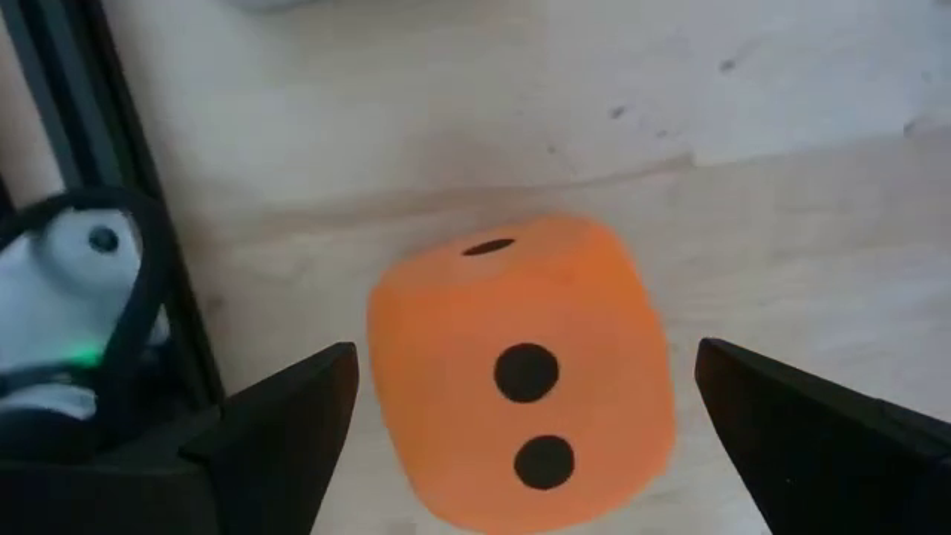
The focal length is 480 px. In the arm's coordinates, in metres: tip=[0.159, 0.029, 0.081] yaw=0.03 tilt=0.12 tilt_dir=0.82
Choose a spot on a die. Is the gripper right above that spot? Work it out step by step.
Die: pixel (516, 335)
Spot straight below the gripper: (512, 326)
Error right in the picture ~ 0.001 m
Error up in the picture ~ -0.002 m
Picture right, in the arm's axes = (cos(yaw), sin(yaw)) = (cos(0.03), sin(0.03)) = (1.000, 0.030)
Picture up, in the arm's axes = (-sin(yaw), cos(yaw)) = (-0.030, 1.000)
Move = error right * picture right + error up * picture up = 0.001 * (1.000, 0.030) + (-0.002) * (-0.030, 1.000) = (0.001, -0.002) m
New position = tip + move = (0.159, 0.029) + (0.001, -0.002) = (0.160, 0.027) m
Distance to move = sqrt(0.001**2 + (-0.002)**2) = 0.002 m
Lined up (within 0.02 m)? 0.002 < 0.02, so yes
